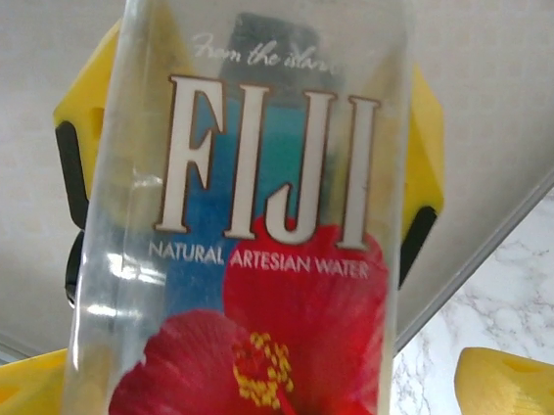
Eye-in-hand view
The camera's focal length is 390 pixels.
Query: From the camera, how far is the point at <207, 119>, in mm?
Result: around 64 mm
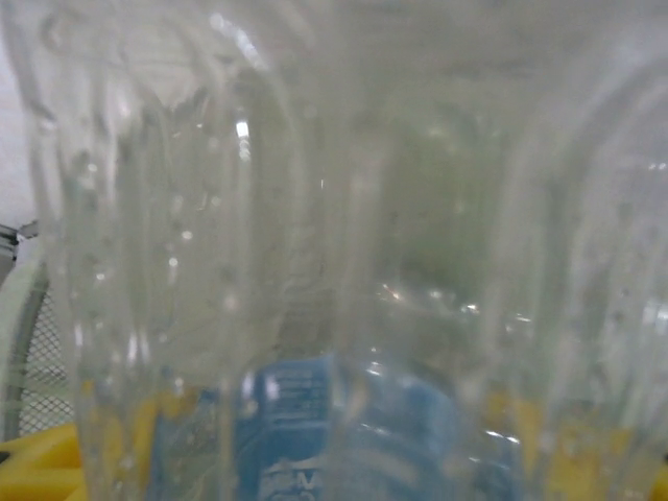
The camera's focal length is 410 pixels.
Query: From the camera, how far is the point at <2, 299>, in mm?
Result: around 213 mm
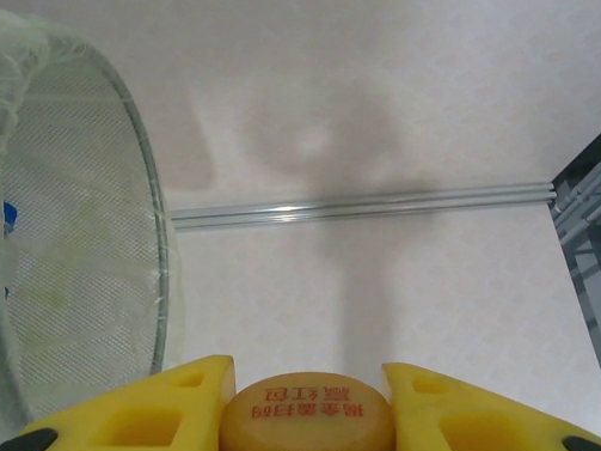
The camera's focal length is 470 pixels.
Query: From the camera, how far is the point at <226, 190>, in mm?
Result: around 880 mm
